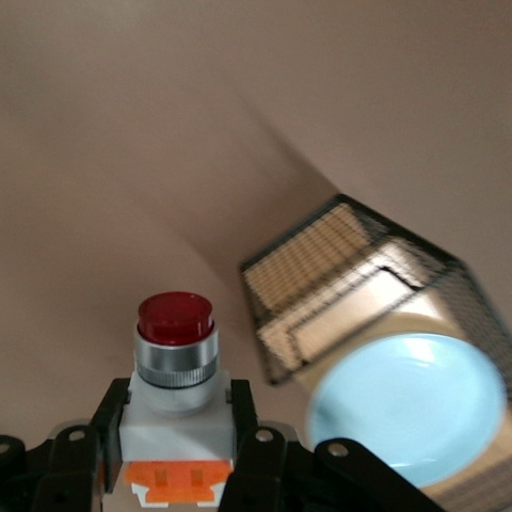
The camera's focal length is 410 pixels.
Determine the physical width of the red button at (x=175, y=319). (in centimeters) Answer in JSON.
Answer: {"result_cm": 2.2}
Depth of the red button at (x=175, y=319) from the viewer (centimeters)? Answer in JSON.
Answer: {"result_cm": 12.7}
